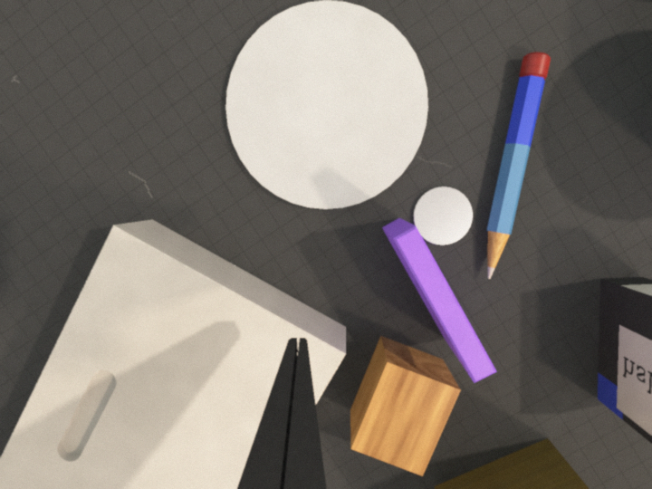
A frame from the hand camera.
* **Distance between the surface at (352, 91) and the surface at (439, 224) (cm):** 6.8 centimeters
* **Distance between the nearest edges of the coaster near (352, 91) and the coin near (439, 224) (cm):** 1.3 centimeters
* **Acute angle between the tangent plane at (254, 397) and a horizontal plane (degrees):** 0 degrees
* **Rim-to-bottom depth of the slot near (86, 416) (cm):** 0.4 centimeters
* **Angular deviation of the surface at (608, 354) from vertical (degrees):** 0 degrees
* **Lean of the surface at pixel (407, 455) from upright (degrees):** 90 degrees
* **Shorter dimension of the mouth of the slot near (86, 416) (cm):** 1.0 centimeters
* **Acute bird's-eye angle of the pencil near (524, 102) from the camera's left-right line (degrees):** 81 degrees
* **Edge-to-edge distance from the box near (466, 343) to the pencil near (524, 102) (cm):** 2.0 centimeters
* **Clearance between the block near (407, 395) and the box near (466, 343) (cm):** 0.9 centimeters
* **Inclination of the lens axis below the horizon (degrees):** 83 degrees
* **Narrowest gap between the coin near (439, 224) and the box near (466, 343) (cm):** 0.4 centimeters
